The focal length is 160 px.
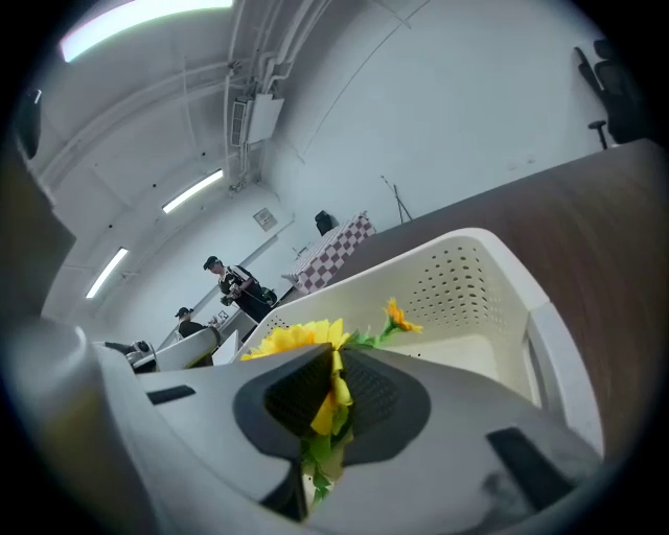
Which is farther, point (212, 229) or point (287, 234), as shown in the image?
point (287, 234)

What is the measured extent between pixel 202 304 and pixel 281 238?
2483 millimetres

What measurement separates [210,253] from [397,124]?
4109 mm

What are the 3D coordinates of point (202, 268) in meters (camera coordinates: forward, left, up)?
(2.909, 2.969, -0.092)

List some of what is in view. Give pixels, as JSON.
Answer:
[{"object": "cream perforated basket", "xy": [505, 279]}]

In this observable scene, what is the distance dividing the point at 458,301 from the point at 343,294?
0.411ft

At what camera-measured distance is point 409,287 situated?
14.7 centimetres

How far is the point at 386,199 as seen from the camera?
214.3 cm

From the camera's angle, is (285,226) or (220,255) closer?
(220,255)

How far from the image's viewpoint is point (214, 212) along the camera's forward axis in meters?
3.117

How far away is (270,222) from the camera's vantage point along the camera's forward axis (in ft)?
12.608

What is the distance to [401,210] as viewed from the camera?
210.3 cm

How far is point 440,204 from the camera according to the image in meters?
1.678

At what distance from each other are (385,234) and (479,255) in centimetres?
55.3

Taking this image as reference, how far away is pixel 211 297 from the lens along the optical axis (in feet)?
9.683

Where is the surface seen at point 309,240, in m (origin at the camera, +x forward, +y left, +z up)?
(4.448, 0.730, 0.661)

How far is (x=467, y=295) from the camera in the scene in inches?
4.64

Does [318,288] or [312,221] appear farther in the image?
[312,221]
